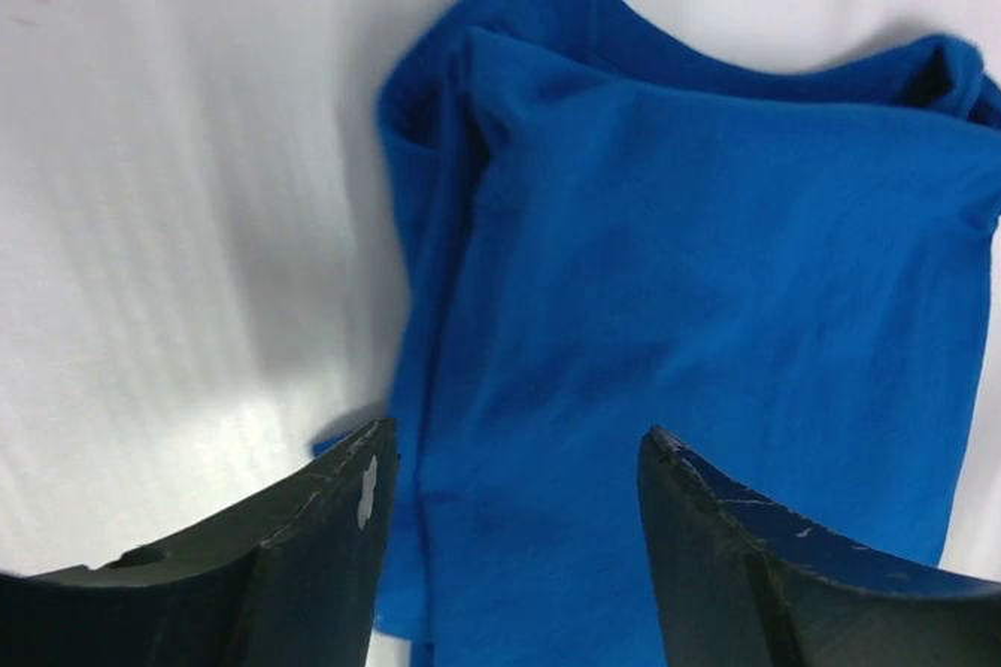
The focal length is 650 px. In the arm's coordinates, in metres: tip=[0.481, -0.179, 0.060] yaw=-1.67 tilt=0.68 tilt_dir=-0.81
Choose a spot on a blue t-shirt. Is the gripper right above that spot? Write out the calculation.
Blue t-shirt: pixel (697, 227)
Where the gripper would land: (460, 393)
Error right in the picture ≈ 0.073 m
Error up in the picture ≈ 0.040 m
Picture right, in the arm's axes = (cos(yaw), sin(yaw)) = (cos(-1.67), sin(-1.67)) = (-0.099, -0.995)
Picture up, in the arm's axes = (-sin(yaw), cos(yaw)) = (0.995, -0.099)
Move = error right × picture right + error up × picture up = 0.073 × (-0.099, -0.995) + 0.040 × (0.995, -0.099) = (0.033, -0.077) m
Goal = tip + move = (0.481, -0.179) + (0.033, -0.077) = (0.514, -0.256) m
Distance to move = √(0.033² + (-0.077)²) = 0.084 m
Lined up (within 0.02 m)? 0.084 ≥ 0.02, so no
